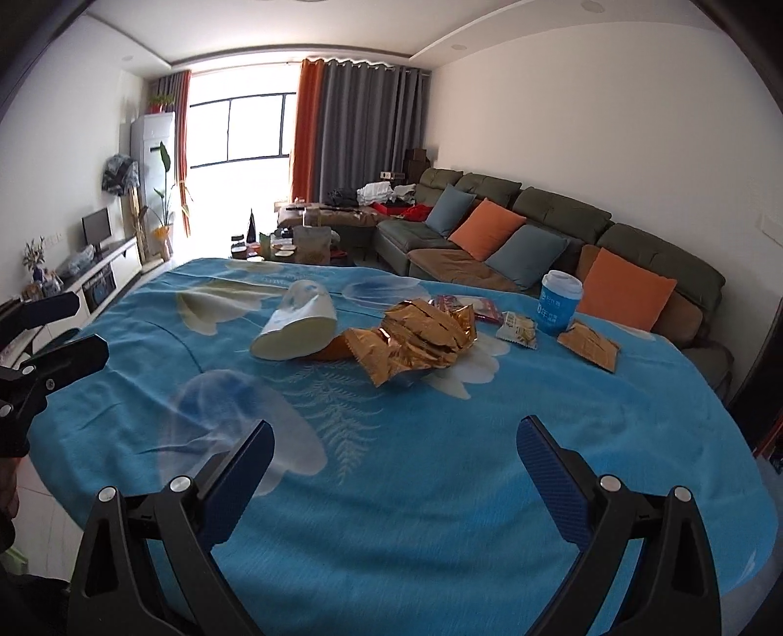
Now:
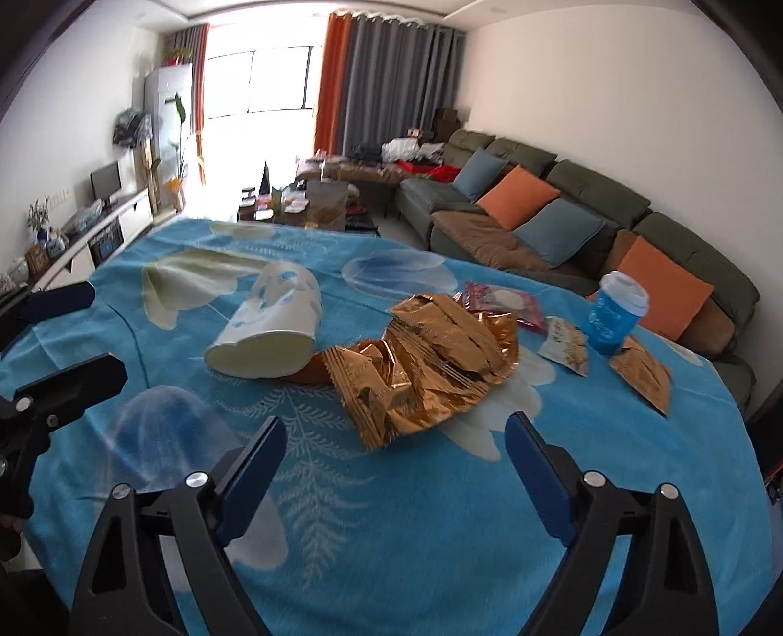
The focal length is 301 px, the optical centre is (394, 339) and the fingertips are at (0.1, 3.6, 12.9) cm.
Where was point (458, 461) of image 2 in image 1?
[440, 399]
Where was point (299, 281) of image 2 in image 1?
[320, 291]
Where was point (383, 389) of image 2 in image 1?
[384, 346]
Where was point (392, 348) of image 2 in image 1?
[387, 332]
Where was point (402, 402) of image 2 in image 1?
[397, 356]
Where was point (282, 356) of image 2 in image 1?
[314, 338]
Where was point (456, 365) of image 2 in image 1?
[432, 342]
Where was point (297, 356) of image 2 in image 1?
[325, 337]
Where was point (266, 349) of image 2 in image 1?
[304, 332]
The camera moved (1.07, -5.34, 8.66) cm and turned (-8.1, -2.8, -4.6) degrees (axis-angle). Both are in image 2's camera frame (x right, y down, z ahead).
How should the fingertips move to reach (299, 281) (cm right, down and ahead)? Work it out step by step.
Match in image 1: (320, 291)
Lens distortion: small
With the camera's turn undone = (320, 291) rotated by (8.1, 2.8, 4.6) degrees = (339, 241)
Disparity in x = 339 - 299 = 40 px
Pixels from centre = 339 - 394 = -55 px
Depth = (focal length * move right - pixels from centre * move ahead) / disparity = (301 * 1.07 - (-55) * 8.66) / 40 = (322.07 - (-476.3)) / 40 = 798.37 / 40 = 20.0 cm
Right of the camera ≈ -6.5 cm
Down from the camera ≈ -4.0 cm
From the fingertips = (right, down, depth) - fingertips = (-6.5, -4.0, 20.0) - (0.1, 3.6, 12.9) = (-6.6, -7.6, 7.1) cm
Would the fingertips close on that exact spot? no
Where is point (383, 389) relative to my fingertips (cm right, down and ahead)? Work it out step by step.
Match in image 1: (384, 346)
Lens distortion: small
With the camera's turn undone = (384, 346) rotated by (8.1, 2.8, 4.6) degrees = (400, 303)
Disparity in y = 303 - 389 = -86 px
Pixels from centre = 303 - 339 = -36 px
Depth = (focal length * move down - pixels from centre * move ahead) / disparity = (301 * (-5.34) - (-36) * 8.66) / (-86) = (-1607.34 - (-311.76)) / (-86) = -1295.58 / (-86) = 15.1 cm
Right of the camera = (x - centre x) * depth / focal length = (383 - 394) * 15.1 / 301 = -0.6 cm
Down from the camera = (y - centre y) * depth / focal length = (389 - 339) * 15.1 / 301 = 2.5 cm
From the fingertips = (right, down, depth) - fingertips = (-0.6, 2.5, 15.1) - (0.1, 3.6, 12.9) = (-0.7, -1.1, 2.2) cm
Would the fingertips close on that exact spot? no
